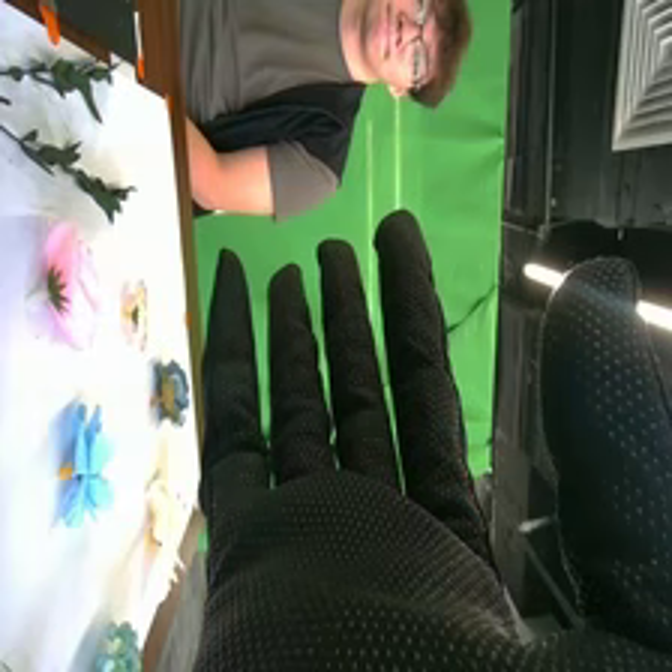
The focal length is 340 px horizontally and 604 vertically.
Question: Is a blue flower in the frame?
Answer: yes

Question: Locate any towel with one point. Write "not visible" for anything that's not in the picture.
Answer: not visible

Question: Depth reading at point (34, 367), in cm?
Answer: Looking through the camera, point (34, 367) is about 20.4 cm away.

